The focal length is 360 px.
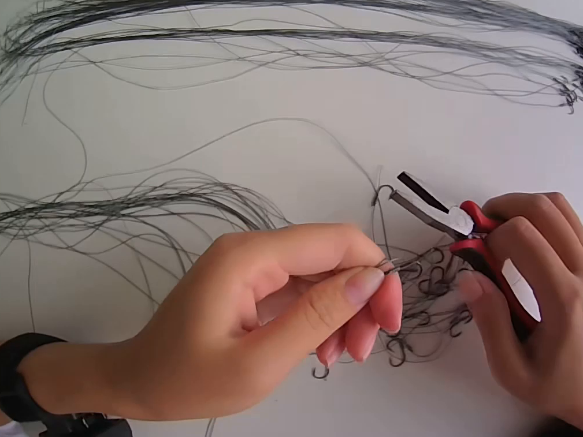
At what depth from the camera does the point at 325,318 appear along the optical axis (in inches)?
4.55

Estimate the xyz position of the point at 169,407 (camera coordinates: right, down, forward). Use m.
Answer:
(-0.044, 0.068, 0.108)

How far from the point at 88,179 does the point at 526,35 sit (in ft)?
1.057

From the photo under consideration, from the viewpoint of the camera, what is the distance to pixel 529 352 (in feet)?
0.424

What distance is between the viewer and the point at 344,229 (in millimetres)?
124

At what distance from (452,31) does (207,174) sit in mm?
186

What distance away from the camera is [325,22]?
20.1 cm

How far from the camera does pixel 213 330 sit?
106mm

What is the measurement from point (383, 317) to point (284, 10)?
19.2cm

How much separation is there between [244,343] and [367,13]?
0.206 meters

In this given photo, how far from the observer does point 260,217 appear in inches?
7.57

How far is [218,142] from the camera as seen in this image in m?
0.195

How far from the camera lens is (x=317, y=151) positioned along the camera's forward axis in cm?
19.4

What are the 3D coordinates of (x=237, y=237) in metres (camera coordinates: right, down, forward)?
(-0.018, 0.007, 0.117)

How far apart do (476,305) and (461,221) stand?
1.55 inches

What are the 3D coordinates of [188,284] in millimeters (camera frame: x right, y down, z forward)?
(-34, 23, 114)

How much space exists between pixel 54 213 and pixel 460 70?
0.282m

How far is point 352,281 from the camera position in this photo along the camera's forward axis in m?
0.123
